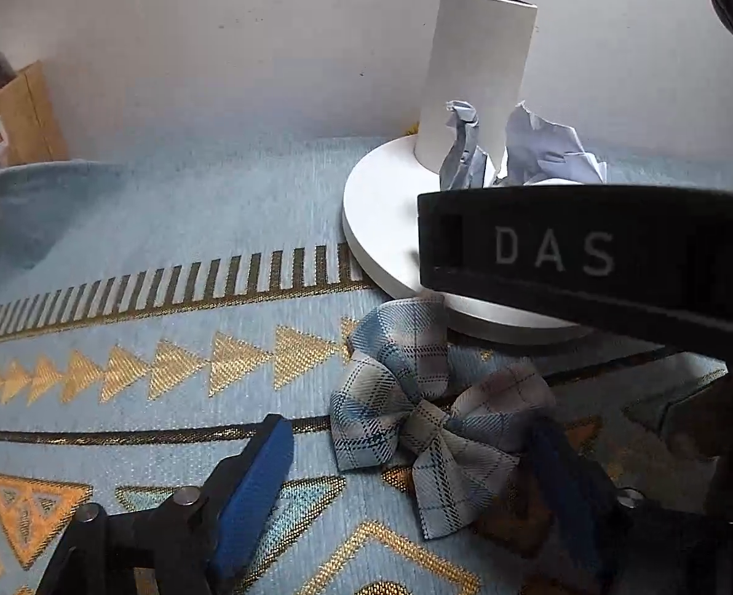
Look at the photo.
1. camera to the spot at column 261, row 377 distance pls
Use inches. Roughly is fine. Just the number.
5
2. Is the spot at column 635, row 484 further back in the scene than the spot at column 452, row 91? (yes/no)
No.
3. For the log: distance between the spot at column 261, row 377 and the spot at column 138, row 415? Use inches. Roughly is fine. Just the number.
2
